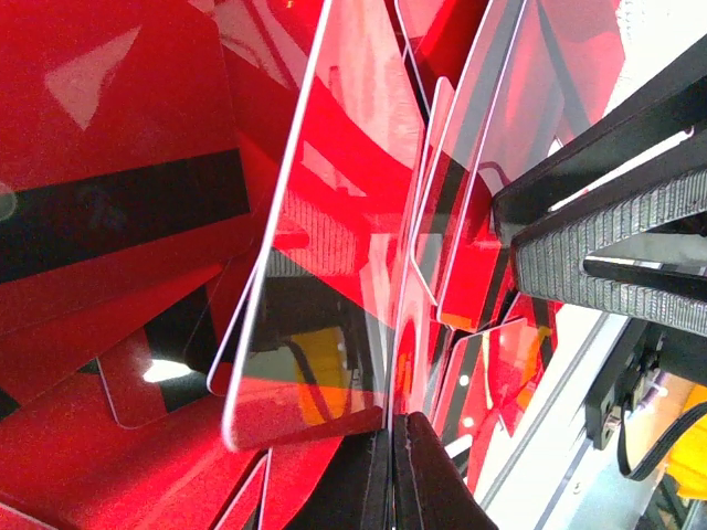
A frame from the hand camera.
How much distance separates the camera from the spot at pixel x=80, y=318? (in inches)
2.8in
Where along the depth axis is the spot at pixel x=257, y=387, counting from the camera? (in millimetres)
96mm
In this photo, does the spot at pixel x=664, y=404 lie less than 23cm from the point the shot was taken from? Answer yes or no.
no
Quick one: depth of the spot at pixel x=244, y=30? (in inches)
3.0in
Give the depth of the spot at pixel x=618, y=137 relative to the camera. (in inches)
4.6in
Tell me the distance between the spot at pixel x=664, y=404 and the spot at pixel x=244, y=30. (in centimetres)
49.7cm
